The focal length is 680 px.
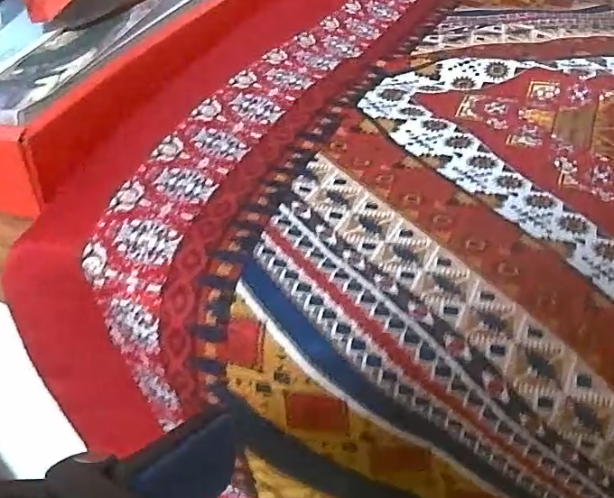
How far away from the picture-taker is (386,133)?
1.210ft

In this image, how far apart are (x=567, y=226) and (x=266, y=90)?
0.606ft

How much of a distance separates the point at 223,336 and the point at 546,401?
129mm

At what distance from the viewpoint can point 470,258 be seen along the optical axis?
284 millimetres

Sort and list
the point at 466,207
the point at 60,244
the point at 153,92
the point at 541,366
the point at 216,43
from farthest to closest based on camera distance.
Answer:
the point at 216,43, the point at 153,92, the point at 466,207, the point at 60,244, the point at 541,366

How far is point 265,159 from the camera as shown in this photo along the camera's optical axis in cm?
34.3

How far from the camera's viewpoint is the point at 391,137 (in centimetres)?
36.7

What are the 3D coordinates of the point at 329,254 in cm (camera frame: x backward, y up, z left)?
(-29.1, -0.2, -0.9)

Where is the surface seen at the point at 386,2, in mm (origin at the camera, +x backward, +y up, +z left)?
(-516, 199, -58)

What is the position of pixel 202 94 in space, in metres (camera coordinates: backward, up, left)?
(-0.368, 0.085, 0.060)

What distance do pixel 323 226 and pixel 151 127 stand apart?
0.11 m

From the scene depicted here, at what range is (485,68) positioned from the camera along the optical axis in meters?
0.42

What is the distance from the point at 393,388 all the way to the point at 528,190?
0.14m

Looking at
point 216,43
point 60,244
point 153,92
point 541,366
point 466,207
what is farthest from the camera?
point 216,43

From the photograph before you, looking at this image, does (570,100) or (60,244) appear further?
(570,100)

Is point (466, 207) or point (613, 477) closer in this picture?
point (613, 477)

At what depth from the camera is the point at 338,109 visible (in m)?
0.38

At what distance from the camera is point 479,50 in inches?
18.07

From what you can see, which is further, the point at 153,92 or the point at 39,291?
the point at 153,92

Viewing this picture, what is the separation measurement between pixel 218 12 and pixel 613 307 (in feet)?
1.05

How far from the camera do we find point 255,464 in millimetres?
302

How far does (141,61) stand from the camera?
1.226ft

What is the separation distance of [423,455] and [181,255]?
132 millimetres
